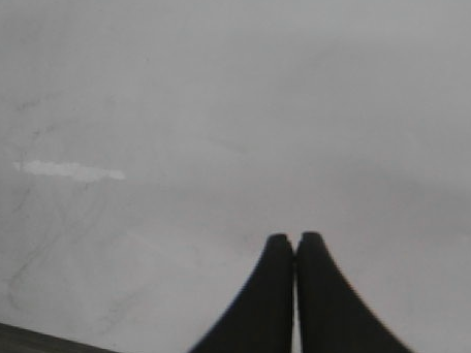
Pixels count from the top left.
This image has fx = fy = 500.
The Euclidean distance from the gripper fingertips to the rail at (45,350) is 0.238 meters.
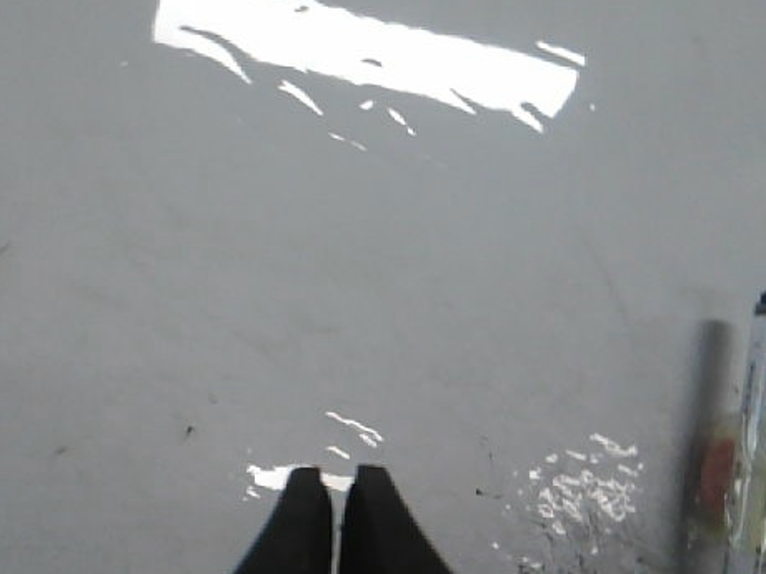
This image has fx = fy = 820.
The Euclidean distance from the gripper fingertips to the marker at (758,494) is 0.209 meters.
